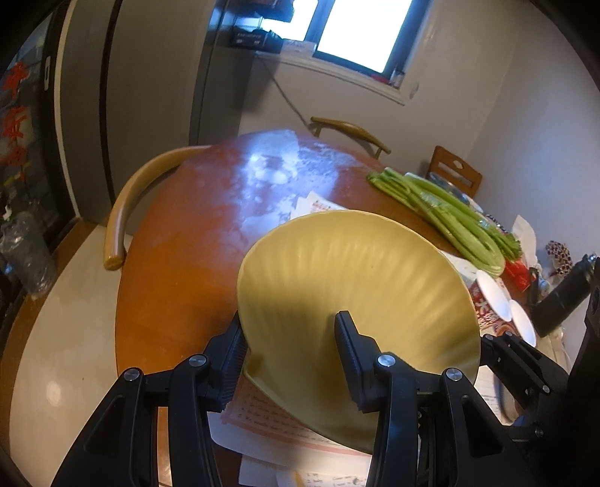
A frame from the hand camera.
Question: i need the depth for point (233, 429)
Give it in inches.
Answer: 5.3 in

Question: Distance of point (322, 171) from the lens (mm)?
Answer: 490 mm

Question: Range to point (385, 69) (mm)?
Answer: 979 mm

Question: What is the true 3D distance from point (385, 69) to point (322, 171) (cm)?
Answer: 116.1 cm

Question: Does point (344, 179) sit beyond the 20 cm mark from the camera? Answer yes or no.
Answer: yes

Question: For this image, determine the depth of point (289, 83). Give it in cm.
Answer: 104.7 cm

